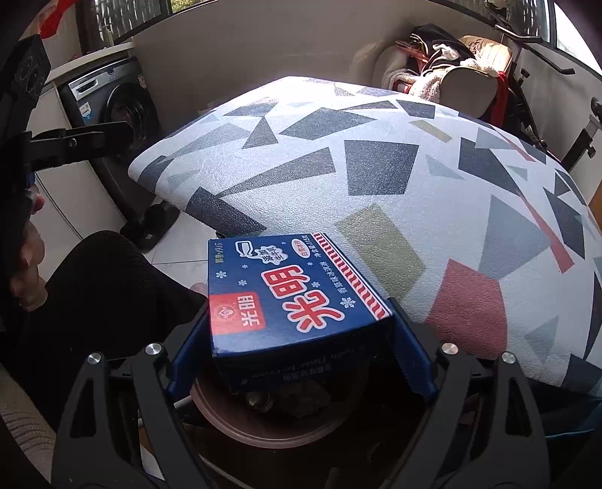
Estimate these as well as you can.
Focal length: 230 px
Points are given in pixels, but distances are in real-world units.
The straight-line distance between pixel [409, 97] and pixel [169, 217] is 104.6cm.
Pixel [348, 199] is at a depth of 22.0cm.
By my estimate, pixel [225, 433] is 20.2cm from the camera.
